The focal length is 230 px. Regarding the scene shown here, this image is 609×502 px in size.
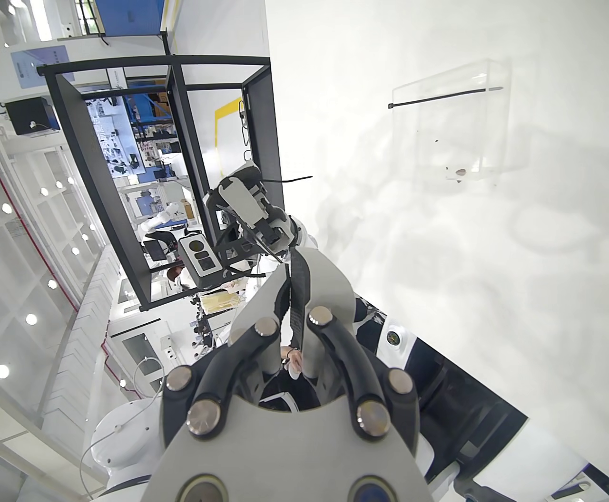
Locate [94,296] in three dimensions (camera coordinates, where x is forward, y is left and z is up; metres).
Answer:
(3.839, 3.377, -0.784)

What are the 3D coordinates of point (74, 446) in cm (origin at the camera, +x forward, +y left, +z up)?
(239.8, 249.9, -223.8)

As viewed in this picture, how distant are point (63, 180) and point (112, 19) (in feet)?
9.57

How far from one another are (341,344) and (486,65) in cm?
27.0

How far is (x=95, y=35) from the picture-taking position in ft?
8.95

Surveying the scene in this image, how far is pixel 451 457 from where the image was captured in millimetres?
572

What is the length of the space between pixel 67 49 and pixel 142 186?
2020 mm

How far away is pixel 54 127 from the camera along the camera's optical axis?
2755 millimetres

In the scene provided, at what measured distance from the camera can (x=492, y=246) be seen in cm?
22.5

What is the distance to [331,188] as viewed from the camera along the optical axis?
0.43m

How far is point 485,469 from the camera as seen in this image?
504 mm

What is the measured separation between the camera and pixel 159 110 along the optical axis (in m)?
2.87

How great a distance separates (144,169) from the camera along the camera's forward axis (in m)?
3.35

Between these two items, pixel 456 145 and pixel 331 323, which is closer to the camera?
pixel 331 323

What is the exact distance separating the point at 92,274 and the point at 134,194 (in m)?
2.11

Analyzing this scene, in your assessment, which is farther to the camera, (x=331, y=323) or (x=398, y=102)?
(x=398, y=102)

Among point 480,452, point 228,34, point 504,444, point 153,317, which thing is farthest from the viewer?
point 153,317
